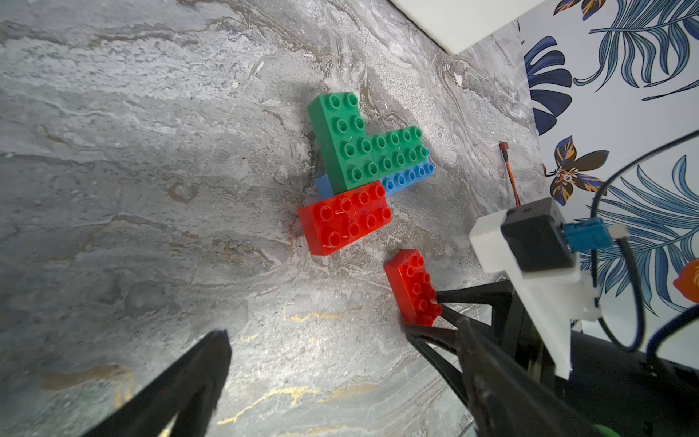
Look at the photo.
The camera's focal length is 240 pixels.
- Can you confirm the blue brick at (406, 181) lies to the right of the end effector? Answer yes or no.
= yes
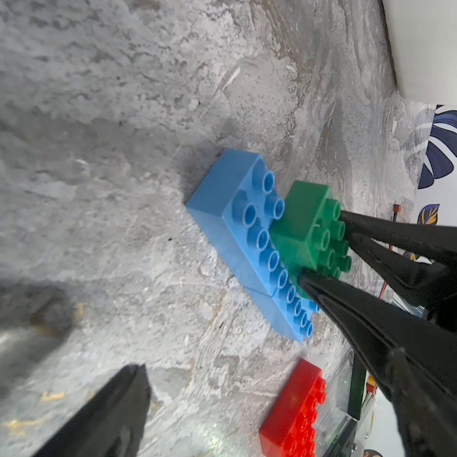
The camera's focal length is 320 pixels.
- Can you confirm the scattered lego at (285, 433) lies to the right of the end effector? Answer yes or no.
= yes
